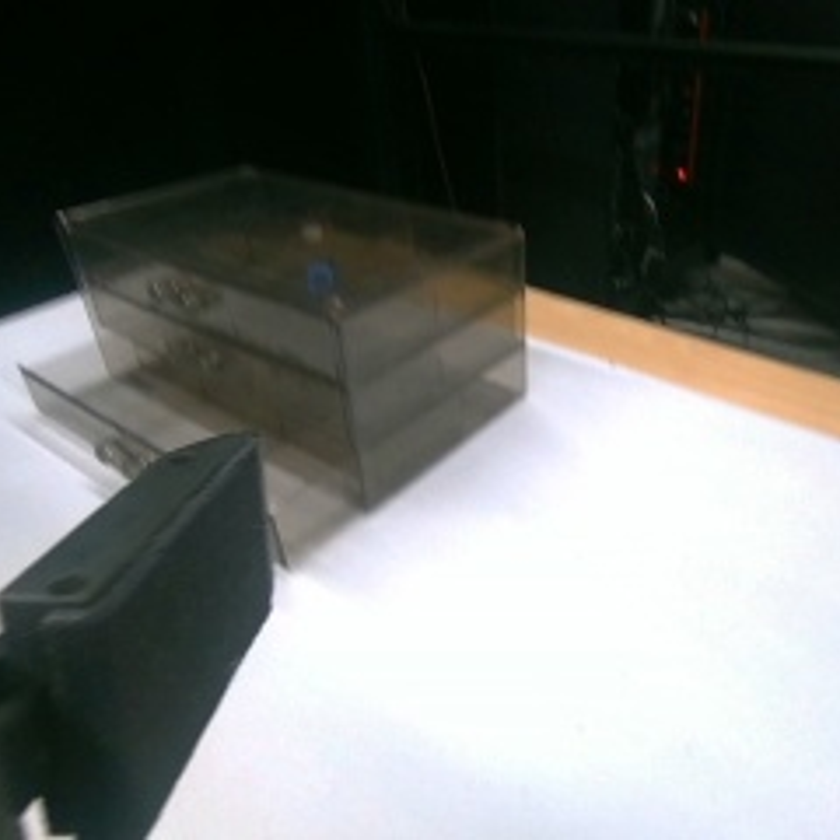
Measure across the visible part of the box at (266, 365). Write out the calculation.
Actual span ~ 25.9 cm
Endpoints: (92, 328), (499, 415)
Span in the image = sqrt((499 - 92)**2 + (415 - 328)**2) = 416 px
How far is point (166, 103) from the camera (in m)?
1.150
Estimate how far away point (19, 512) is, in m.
0.377
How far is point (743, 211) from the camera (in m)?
2.106
